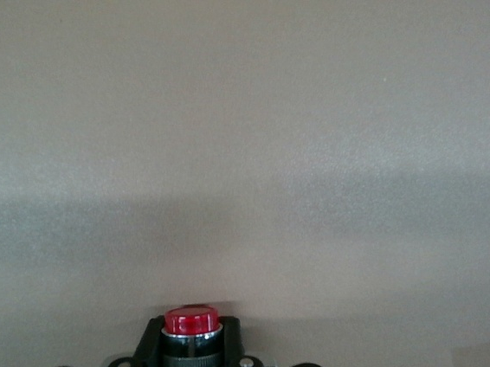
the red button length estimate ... 2.1 centimetres
